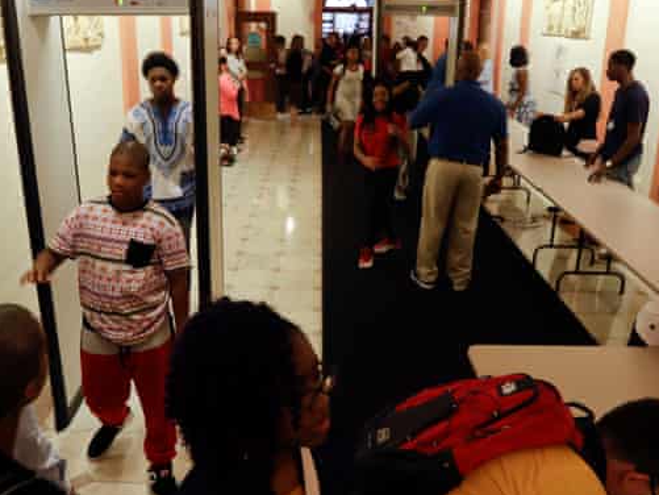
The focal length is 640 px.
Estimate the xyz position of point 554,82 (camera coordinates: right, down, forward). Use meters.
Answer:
(3.33, -2.44, 9.28)

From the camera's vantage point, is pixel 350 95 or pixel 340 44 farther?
pixel 340 44

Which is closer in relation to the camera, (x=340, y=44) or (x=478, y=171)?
(x=478, y=171)

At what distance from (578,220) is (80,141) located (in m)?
3.31

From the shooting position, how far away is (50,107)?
111 inches

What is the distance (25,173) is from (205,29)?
3.43 feet

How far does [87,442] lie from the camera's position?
3014mm

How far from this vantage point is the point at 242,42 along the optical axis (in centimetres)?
1264

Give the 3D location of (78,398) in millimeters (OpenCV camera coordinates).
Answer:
(-1236, 745, 3277)

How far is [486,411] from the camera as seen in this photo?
1.27 m

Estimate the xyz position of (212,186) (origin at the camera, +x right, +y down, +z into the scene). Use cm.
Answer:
(-43, -23, 242)

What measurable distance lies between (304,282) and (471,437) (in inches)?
142

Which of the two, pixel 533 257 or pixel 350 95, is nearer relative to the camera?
pixel 533 257

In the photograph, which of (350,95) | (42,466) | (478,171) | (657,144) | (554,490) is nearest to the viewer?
(554,490)

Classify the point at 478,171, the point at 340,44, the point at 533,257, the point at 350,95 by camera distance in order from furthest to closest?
the point at 340,44 → the point at 350,95 → the point at 533,257 → the point at 478,171

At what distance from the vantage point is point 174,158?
3519 mm

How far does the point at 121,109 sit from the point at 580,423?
5.11 meters

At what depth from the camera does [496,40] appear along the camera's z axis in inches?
498

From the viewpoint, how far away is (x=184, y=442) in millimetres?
1057

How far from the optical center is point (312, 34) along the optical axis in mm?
16534

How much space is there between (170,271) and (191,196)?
1316 mm

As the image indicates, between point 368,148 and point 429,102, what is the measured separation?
0.74 metres

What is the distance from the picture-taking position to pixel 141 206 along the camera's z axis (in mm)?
2371
